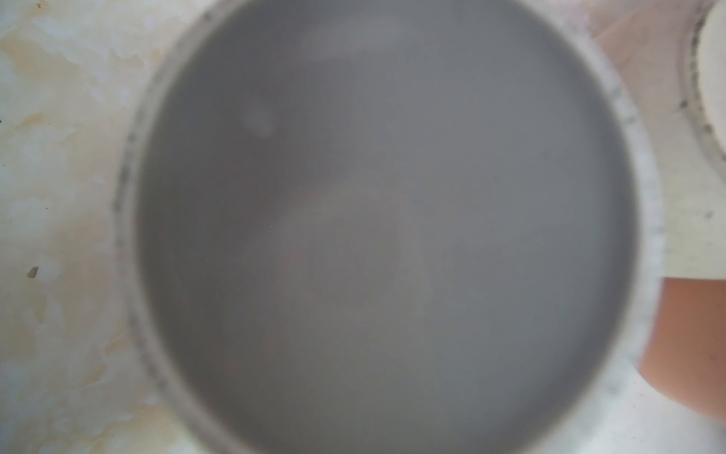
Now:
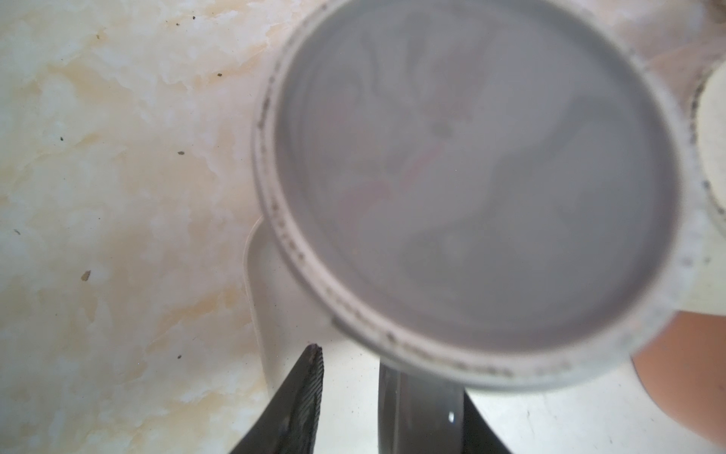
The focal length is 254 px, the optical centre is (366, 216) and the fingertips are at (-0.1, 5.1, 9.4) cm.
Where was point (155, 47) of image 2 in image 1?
[105, 16]
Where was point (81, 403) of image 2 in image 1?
[31, 412]
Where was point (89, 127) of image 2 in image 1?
[31, 107]
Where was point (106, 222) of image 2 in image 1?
[55, 212]
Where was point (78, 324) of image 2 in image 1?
[26, 326]
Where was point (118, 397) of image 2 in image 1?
[74, 403]
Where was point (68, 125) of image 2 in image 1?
[7, 104]
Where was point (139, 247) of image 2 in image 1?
[93, 239]
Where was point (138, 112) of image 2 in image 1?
[89, 89]
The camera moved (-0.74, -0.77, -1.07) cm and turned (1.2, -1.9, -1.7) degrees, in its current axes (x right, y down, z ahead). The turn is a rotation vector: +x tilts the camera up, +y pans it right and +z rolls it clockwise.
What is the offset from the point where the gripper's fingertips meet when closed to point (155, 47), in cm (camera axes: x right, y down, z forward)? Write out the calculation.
In image 1: (105, 16)
Lens distortion: small
Without the rotation = (105, 16) rotated by (-1.2, 1.9, 1.7) degrees = (131, 23)
Disparity in x = 131 - 155 = -24 px
Pixels from centre = 131 - 366 = -235 px
Depth = (focal length × move right - pixels from centre × move ahead) / disparity = (254 × (-0.74) - (-235) × (-1.07)) / (-24) = (-187.96 - 251.45) / (-24) = -439.41 / (-24) = 18.3 cm
Right of the camera ≈ -15.3 cm
Down from the camera ≈ -11.4 cm
Offset = (right, down, depth) - fingertips = (-15.3, -11.4, 18.3) - (-0.1, 5.1, 9.4) = (-15.2, -16.5, 8.9) cm
Between the fingers? no
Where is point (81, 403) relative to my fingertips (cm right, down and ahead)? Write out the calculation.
In image 1: (31, 412)
Lens distortion: small
Without the rotation = (31, 412) rotated by (-1.2, 1.9, 1.7) degrees = (43, 402)
Disparity in x = 43 - 81 = -38 px
Pixels from centre = 43 - 366 = -323 px
Depth = (focal length × move right - pixels from centre × move ahead) / disparity = (254 × (-0.74) - (-323) × (-1.07)) / (-38) = (-187.96 - 345.61) / (-38) = -533.57 / (-38) = 14.0 cm
Right of the camera ≈ -15.7 cm
Down from the camera ≈ 9.6 cm
Offset = (right, down, depth) - fingertips = (-15.7, 9.6, 14.0) - (-0.1, 5.1, 9.4) = (-15.6, 4.5, 4.6) cm
Between the fingers? no
